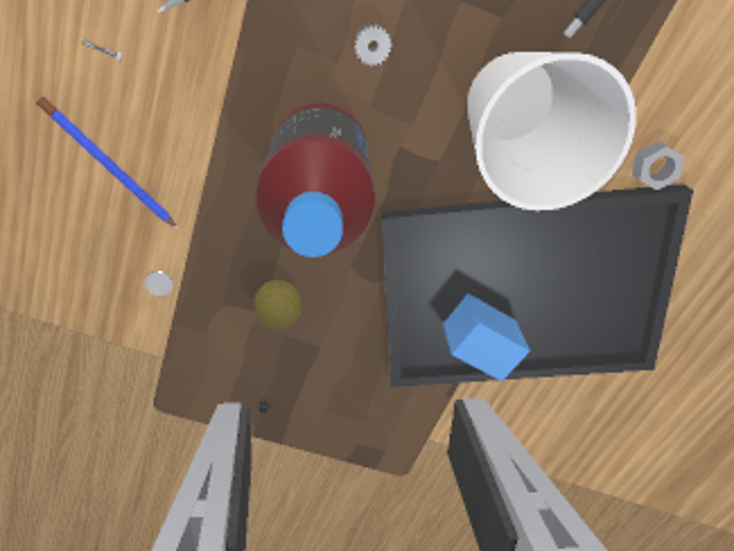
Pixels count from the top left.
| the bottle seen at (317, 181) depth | 321mm |
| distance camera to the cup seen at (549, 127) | 416mm |
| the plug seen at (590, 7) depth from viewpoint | 395mm |
